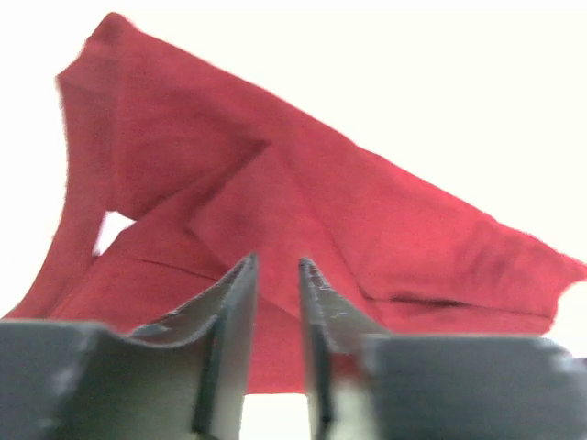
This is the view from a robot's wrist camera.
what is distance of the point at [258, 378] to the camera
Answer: Approximately 11.3 in.
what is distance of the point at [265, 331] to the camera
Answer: Approximately 10.7 in.
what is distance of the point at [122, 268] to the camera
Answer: Approximately 8.2 in.
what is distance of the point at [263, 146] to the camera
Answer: Approximately 8.7 in.
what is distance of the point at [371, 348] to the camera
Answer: Approximately 1.4 in.
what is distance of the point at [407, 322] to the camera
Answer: Approximately 14.2 in.
